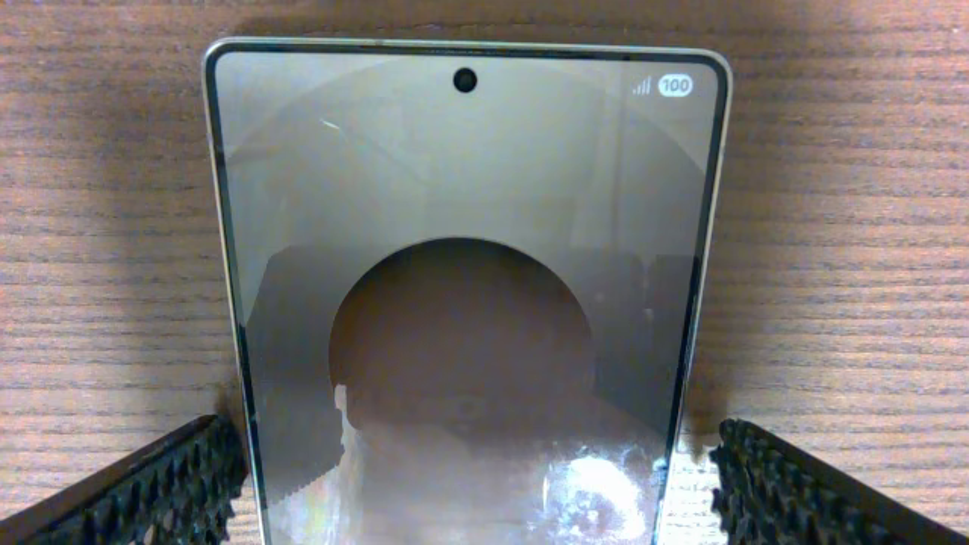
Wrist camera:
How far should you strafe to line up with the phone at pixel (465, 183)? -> 0.3 centimeters left to line up with the phone at pixel (465, 183).
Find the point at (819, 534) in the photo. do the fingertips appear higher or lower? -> The fingertips are higher in the photo.
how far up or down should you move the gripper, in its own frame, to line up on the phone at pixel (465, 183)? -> 5.1 centimeters up in the tool frame.
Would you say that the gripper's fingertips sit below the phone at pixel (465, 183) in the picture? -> Yes.
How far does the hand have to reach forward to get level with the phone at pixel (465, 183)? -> I'd say 0.6 centimeters.
